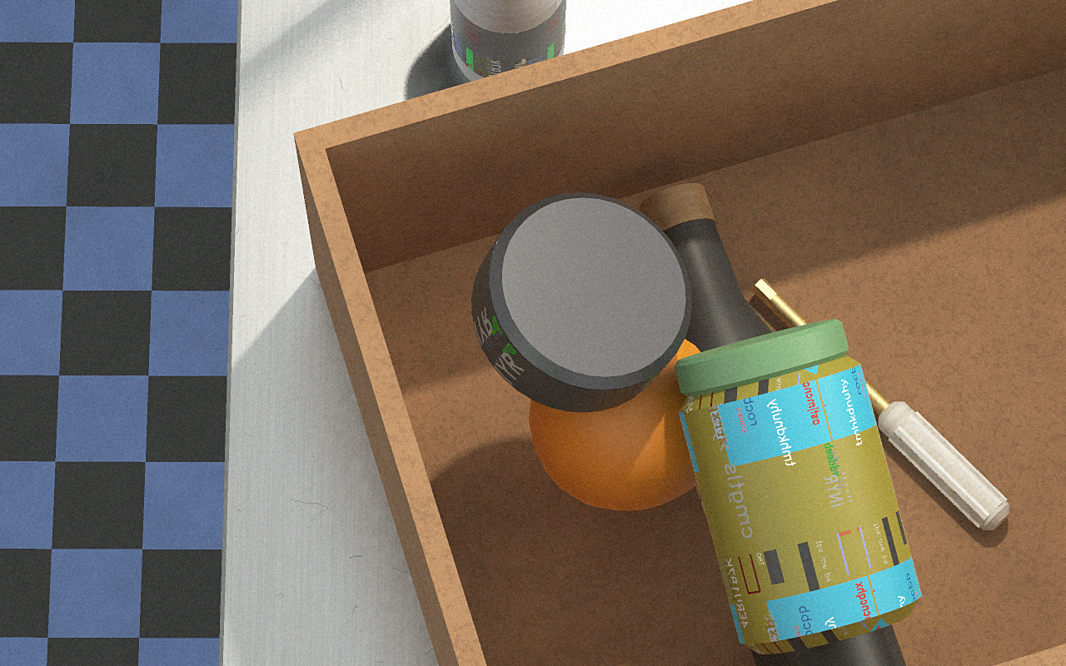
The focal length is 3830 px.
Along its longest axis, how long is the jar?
0.12m
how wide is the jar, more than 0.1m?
no
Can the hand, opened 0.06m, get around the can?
no
